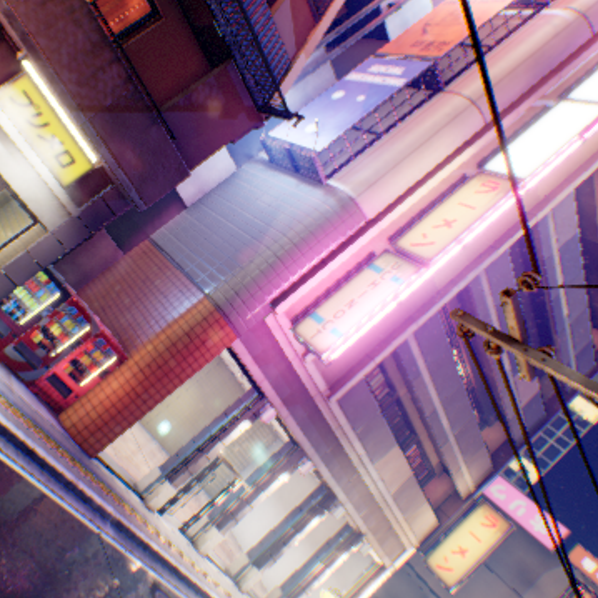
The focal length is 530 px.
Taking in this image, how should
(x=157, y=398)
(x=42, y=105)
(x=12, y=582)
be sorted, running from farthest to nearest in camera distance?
(x=157, y=398) > (x=42, y=105) > (x=12, y=582)

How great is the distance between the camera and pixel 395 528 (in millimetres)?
21789

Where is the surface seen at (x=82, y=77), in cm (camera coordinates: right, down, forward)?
(-355, -364, 798)

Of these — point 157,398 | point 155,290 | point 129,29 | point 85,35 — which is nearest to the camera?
point 85,35

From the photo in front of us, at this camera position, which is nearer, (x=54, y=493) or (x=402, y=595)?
(x=54, y=493)

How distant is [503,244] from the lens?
17.6 metres

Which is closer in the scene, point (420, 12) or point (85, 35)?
point (85, 35)

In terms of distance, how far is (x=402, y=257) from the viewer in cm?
1417

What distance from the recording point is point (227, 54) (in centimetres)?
955

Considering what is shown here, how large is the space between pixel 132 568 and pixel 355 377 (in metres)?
7.90

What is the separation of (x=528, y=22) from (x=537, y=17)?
29cm

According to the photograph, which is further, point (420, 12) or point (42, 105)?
point (420, 12)

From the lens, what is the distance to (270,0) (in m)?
12.4

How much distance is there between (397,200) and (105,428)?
9312 millimetres

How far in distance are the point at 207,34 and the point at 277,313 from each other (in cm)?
677

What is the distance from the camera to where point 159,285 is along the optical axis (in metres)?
14.2

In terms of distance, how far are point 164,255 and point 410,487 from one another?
12.5 metres

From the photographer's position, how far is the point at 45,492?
9376mm

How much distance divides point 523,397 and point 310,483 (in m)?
9.93

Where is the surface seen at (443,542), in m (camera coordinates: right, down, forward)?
(5.26, 9.10, 22.75)

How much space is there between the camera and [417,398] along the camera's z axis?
18969mm

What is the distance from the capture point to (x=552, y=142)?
15.1 meters

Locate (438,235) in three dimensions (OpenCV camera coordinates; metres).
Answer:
(3.46, -1.70, 14.25)
